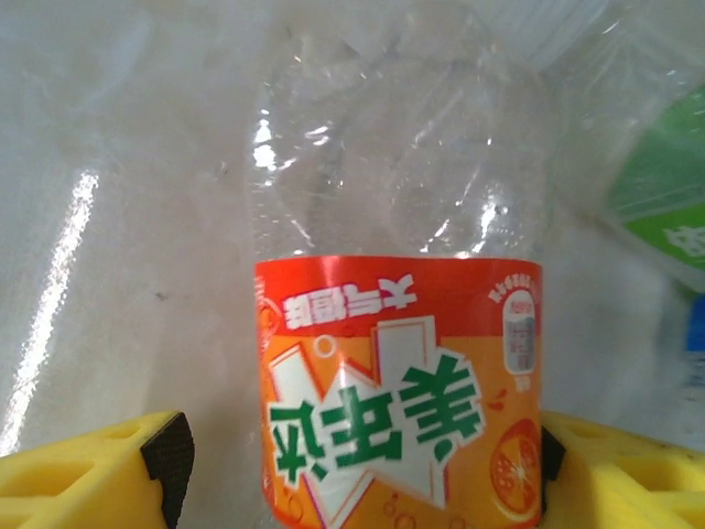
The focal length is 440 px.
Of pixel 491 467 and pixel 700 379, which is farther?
pixel 700 379

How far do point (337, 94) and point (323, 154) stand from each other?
0.063 feet

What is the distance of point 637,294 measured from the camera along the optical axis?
0.136 meters

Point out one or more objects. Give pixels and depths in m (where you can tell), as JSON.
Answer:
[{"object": "orange-labelled bottle", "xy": [397, 386], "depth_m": 0.063}, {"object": "green-labelled bottle", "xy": [661, 187]}]

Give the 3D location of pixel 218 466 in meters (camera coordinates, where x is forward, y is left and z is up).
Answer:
(0.106, 0.033, -0.049)

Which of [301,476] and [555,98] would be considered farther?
[555,98]

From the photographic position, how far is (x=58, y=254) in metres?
0.103

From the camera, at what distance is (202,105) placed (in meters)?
0.114

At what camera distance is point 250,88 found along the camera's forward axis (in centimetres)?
11.8

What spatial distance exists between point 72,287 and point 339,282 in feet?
0.250

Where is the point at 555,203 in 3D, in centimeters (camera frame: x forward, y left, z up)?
(13.4, -6.3, 2.0)

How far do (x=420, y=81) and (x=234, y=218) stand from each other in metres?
0.068

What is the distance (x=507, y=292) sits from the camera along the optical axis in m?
0.068

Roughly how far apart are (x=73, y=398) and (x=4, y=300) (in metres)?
0.028

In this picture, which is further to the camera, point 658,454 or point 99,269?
point 99,269

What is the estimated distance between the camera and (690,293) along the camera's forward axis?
136 mm

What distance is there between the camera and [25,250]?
0.335 ft

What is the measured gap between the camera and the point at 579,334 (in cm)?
13.0
